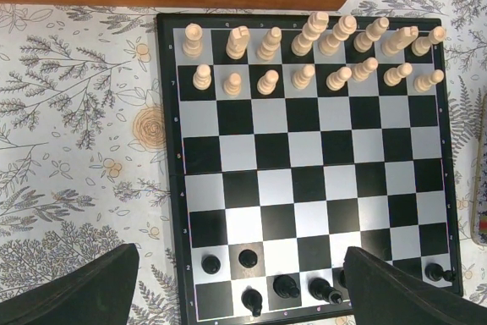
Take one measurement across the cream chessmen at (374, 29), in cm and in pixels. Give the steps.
Actual span ~ 3.9 cm
Opposite edges: (356, 49), (386, 18)
Span in pixels = sqrt((386 - 356)**2 + (49 - 18)**2) = 43 px
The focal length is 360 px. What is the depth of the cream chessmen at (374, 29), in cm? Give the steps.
Distance from the camera = focal length * actual span / span in pixels = 360 * 3.9 / 43 = 32.7 cm
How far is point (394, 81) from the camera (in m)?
0.346
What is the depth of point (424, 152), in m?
0.358
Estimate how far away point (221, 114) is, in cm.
32.1
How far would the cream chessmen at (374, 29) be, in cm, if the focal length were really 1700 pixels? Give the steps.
Distance from the camera = focal length * actual span / span in pixels = 1700 * 3.9 / 43 = 154.2 cm
